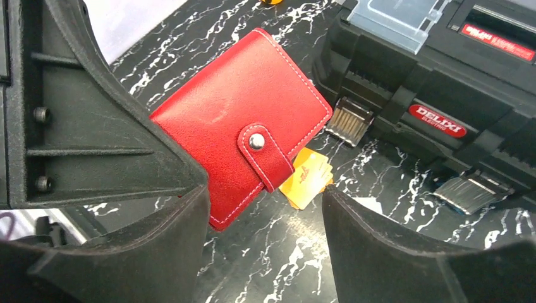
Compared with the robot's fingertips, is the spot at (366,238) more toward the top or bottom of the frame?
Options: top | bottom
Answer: bottom
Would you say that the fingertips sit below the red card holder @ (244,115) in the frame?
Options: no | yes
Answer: yes
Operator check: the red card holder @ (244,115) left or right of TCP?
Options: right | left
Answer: left
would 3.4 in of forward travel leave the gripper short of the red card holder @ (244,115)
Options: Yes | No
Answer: No
